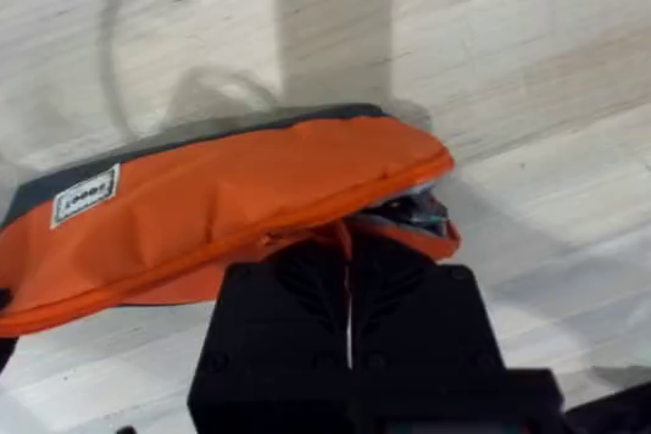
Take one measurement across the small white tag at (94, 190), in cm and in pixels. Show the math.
Physical span ≈ 3.6 cm
Opposite edges: (53, 212), (119, 177)
Span in the image = √((119 - 53)² + (212 - 177)²) = 75 px
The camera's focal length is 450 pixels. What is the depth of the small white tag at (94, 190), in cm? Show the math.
Distance from the camera = focal length · physical span / span in the image = 450 · 3.6 / 75 = 21.6 cm
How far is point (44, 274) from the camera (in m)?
0.199
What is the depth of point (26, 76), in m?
0.221
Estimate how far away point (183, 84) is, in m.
0.232
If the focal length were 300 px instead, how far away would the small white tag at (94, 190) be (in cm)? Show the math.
Distance from the camera = focal length · physical span / span in the image = 300 · 3.6 / 75 = 14.4 cm
